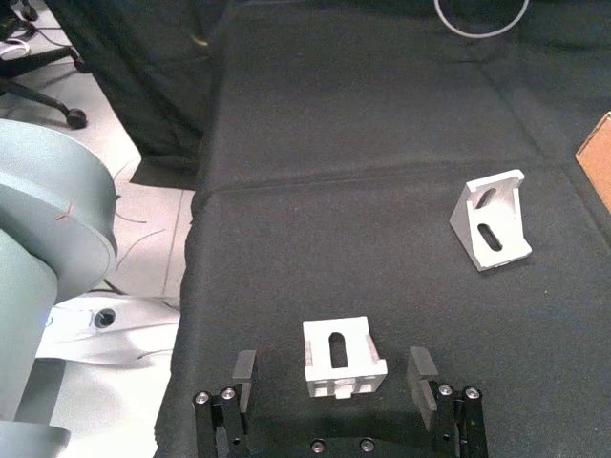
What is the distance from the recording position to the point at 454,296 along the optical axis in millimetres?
222

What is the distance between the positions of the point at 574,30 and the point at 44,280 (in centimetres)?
52.8

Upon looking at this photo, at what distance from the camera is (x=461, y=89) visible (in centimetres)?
32.5

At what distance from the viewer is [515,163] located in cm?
27.8

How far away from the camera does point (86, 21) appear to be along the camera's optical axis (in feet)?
2.88

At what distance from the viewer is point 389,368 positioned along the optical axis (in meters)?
0.20

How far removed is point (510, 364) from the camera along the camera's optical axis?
199mm

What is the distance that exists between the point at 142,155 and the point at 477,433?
1303 millimetres

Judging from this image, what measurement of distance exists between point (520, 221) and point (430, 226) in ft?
0.18

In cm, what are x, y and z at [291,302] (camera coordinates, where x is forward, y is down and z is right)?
(22.3, 4.3, -0.8)

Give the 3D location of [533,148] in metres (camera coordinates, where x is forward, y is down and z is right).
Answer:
(0.286, -0.062, 0.175)

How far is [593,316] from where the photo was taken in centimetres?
21.2

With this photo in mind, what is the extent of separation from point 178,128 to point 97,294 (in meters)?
0.60

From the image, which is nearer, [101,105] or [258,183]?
[258,183]

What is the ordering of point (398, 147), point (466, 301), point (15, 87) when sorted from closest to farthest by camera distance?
point (466, 301) < point (398, 147) < point (15, 87)

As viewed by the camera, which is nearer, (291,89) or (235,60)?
(291,89)

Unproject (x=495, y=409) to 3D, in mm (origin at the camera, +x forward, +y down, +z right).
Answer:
(188, 91, 96)

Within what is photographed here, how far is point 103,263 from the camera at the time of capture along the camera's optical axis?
0.30m

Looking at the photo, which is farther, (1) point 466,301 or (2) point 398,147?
(2) point 398,147

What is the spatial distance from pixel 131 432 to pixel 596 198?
0.53 m

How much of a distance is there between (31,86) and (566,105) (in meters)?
1.90

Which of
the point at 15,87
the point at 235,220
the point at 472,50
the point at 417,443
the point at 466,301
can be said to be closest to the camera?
the point at 417,443

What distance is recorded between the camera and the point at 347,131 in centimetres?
30.1
